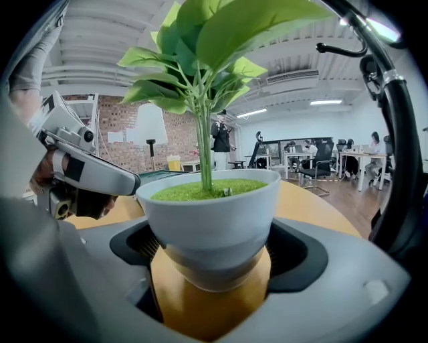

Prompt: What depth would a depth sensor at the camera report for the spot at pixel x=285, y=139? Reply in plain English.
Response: About 13.3 feet from the camera.

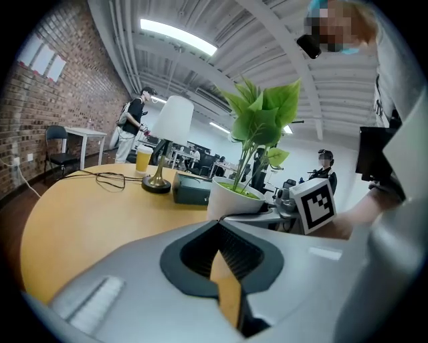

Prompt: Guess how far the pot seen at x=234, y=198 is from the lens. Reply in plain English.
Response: Roughly 0.5 feet from the viewpoint.

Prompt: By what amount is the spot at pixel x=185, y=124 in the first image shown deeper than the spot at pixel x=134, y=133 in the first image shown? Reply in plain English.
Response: Around 3.7 feet, I think.

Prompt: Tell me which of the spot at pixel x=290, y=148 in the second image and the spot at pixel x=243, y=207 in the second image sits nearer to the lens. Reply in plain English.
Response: The spot at pixel x=243, y=207 in the second image is closer.

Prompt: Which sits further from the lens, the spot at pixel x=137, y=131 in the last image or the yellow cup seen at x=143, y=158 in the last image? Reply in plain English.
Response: It would be the spot at pixel x=137, y=131 in the last image.

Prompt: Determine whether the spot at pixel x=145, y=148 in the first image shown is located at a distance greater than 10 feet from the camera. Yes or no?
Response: No.

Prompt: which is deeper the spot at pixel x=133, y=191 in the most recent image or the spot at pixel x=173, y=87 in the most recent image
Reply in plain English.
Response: The spot at pixel x=173, y=87 in the most recent image is the more distant one.

